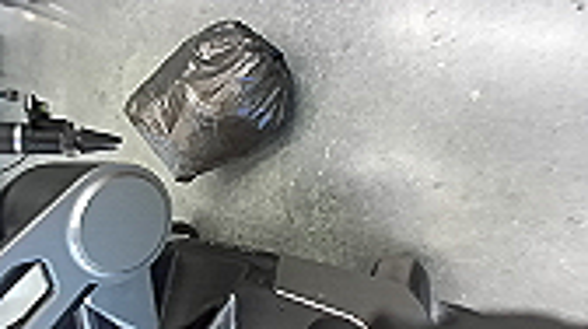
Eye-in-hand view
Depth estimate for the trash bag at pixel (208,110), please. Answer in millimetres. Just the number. 588
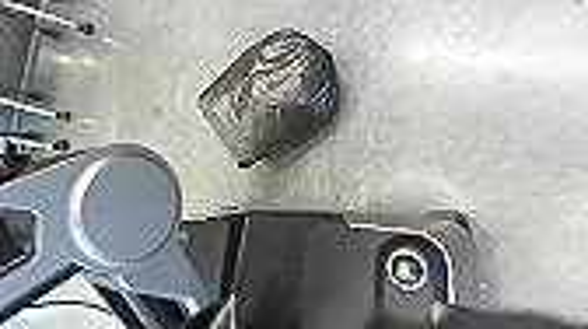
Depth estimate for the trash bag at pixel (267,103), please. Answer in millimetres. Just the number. 722
